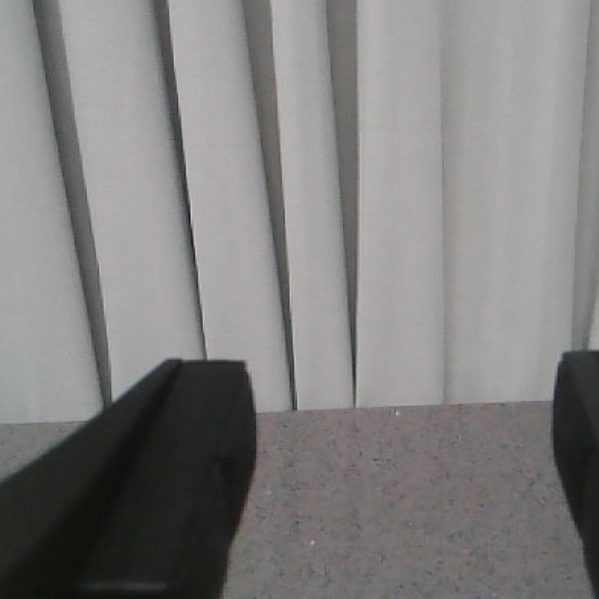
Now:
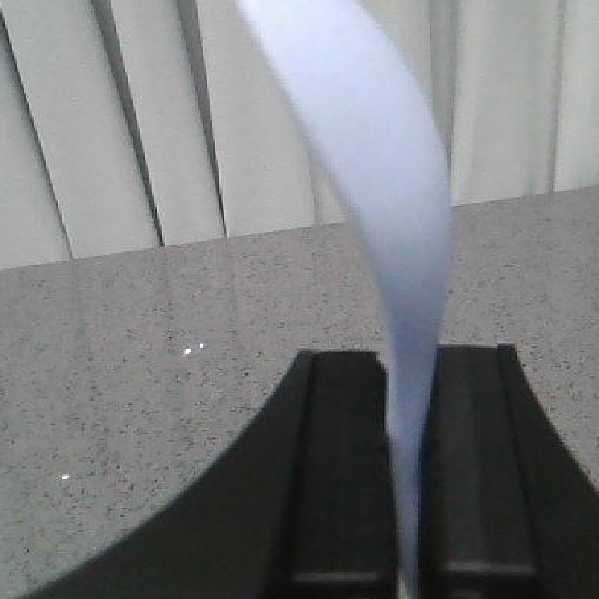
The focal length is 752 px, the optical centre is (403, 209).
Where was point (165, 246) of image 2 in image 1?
[297, 410]
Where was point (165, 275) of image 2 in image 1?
[296, 444]
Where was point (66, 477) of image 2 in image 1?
out of view
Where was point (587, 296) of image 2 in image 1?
out of view
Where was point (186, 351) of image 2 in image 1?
[311, 541]
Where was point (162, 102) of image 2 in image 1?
[315, 278]
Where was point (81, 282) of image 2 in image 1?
hidden
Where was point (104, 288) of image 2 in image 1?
hidden
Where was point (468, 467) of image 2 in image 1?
on the gripper
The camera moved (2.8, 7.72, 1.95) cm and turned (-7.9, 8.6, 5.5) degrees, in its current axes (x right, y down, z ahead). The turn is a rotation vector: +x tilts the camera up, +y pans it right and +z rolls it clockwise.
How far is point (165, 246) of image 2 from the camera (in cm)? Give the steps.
Match in image 1: (297, 410)
Lens distortion: small
Corrected for the turn = (297, 410) rotated by (7.9, -8.6, -5.5) degrees = (198, 321)
Disparity in y = 321 - 246 = 75 px
Pixels from centre = 321 - 209 = 112 px
Depth = (focal length * move down - pixels from centre * move ahead) / disparity = (752 * 7.72 - 112 * 1.95) / 75 = (5805.44 - 218.4) / 75 = 5587.04 / 75 = 74.5 cm
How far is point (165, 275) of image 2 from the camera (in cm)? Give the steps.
Match in image 1: (296, 444)
Lens distortion: small
Corrected for the turn = (296, 444) rotated by (7.9, -8.6, -5.5) degrees = (202, 354)
Disparity in y = 354 - 275 = 79 px
Pixels from centre = 354 - 209 = 145 px
Depth = (focal length * move down - pixels from centre * move ahead) / disparity = (752 * 7.72 - 145 * 1.95) / 79 = (5805.44 - 282.75) / 79 = 5522.69 / 79 = 69.9 cm
